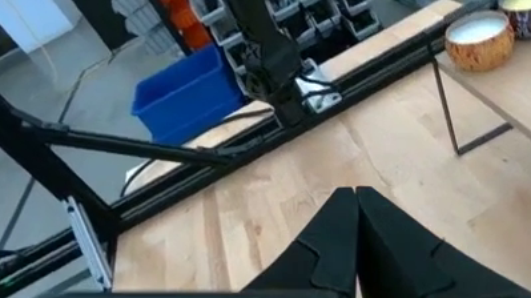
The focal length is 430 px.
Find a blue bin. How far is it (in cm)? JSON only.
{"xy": [185, 99], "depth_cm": 222.3}
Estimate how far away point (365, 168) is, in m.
0.602
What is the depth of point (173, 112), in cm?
221.2
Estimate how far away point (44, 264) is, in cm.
71.4
